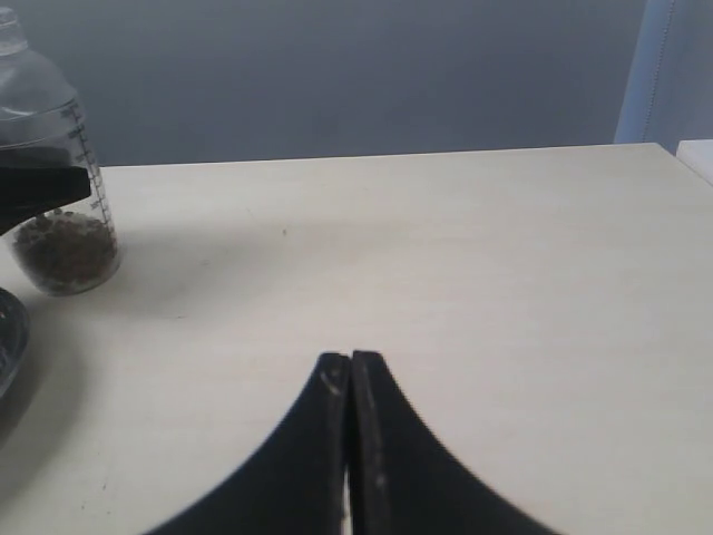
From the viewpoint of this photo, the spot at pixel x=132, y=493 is 28.3 cm away.
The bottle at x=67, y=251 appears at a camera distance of 40.8 cm.
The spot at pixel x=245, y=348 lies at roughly 36.9 cm from the camera.
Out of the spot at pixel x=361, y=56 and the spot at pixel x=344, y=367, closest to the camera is the spot at pixel x=344, y=367.
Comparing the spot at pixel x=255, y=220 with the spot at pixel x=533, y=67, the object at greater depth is the spot at pixel x=533, y=67.
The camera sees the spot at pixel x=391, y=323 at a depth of 38.4 cm.
